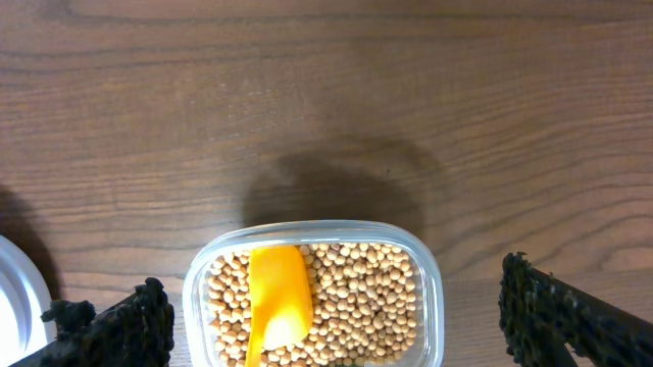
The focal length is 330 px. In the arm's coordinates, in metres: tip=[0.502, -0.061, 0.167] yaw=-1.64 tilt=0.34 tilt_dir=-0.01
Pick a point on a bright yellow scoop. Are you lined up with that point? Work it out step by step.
Bright yellow scoop: at (280, 291)
Going straight down, the gripper lands at: (328, 224)
Offset right in the image ≈ -0.028 m
Offset up in the image ≈ -0.038 m
Image right, in the arm's axes = (cos(yaw), sin(yaw)) = (cos(-1.64), sin(-1.64)) = (-0.069, -0.998)
Image up, in the arm's axes = (-sin(yaw), cos(yaw)) = (0.998, -0.069)
Move = offset right × image right + offset up × image up = -0.028 × (-0.069, -0.998) + (-0.038) × (0.998, -0.069) = (-0.036, 0.031) m
Goal = tip + move = (0.502, -0.061) + (-0.036, 0.031) = (0.466, -0.030) m
Distance to move = √((-0.036)² + 0.031²) = 0.048 m
Lined up (within 0.02 m)? 0.048 ≥ 0.02, so no
